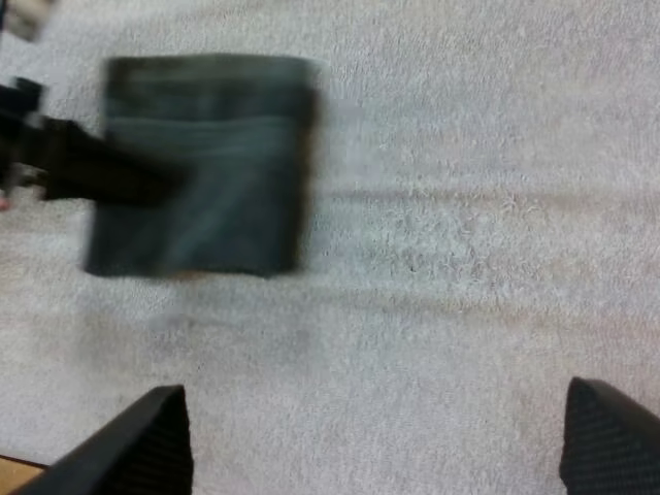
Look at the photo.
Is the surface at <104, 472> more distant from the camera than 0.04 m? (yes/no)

Yes.

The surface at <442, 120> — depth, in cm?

It's roughly 39.9 cm from the lens.

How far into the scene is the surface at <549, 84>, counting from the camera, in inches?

Looks like 14.8 in.

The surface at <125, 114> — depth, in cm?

Close to 49.8 cm.

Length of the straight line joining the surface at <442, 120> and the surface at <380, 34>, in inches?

roughly 3.3 in

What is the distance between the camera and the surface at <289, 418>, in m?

Looks like 0.391 m.

